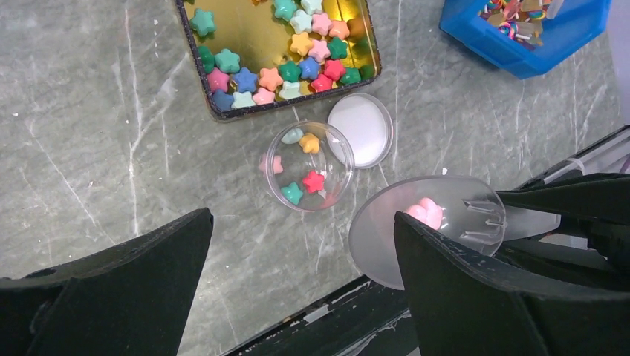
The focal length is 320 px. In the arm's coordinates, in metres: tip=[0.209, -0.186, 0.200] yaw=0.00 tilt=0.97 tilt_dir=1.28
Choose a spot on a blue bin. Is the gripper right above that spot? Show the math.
Blue bin: at (578, 24)
Spot straight below the gripper: (233, 199)
Gap right in the image ≈ 0.382 m
Gap up in the image ≈ 0.214 m
Image right, in the arm's axes = (cos(yaw), sin(yaw)) = (cos(0.00), sin(0.00)) = (1.000, 0.000)
Image up, in the arm's axes = (-sin(yaw), cos(yaw)) = (0.000, 1.000)
Move = gap right · image right + gap up · image up = 0.382 · (1.000, 0.000) + 0.214 · (0.000, 1.000) = (0.382, 0.214) m
Target = tip + move = (0.209, -0.186) + (0.382, 0.214) = (0.591, 0.028) m
Length of the move = √(0.382² + 0.214²) = 0.438 m
Lined up (within 0.02 m)? 0.438 ≥ 0.02, so no
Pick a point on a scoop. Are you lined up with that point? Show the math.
Scoop: at (473, 224)
Spot straight below the gripper: (233, 199)
Gap right in the image ≈ 0.123 m
Gap up in the image ≈ -0.009 m
Image right, in the arm's axes = (cos(yaw), sin(yaw)) = (cos(0.00), sin(0.00)) = (1.000, 0.000)
Image up, in the arm's axes = (-sin(yaw), cos(yaw)) = (0.000, 1.000)
Move = gap right · image right + gap up · image up = 0.123 · (1.000, 0.000) + (-0.009) · (0.000, 1.000) = (0.123, -0.009) m
Target = tip + move = (0.209, -0.186) + (0.123, -0.009) = (0.332, -0.195) m
Length of the move = √(0.123² + (-0.009)²) = 0.123 m
Lined up (within 0.02 m)? 0.123 ≥ 0.02, so no
